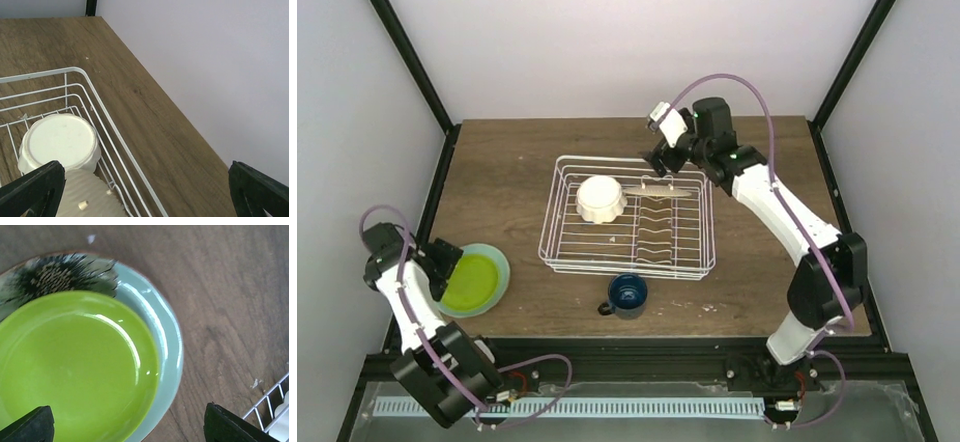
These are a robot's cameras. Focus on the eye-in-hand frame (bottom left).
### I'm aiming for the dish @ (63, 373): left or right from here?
Left, that's it.

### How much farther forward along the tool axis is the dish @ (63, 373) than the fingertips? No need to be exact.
That'd be 8 centimetres.

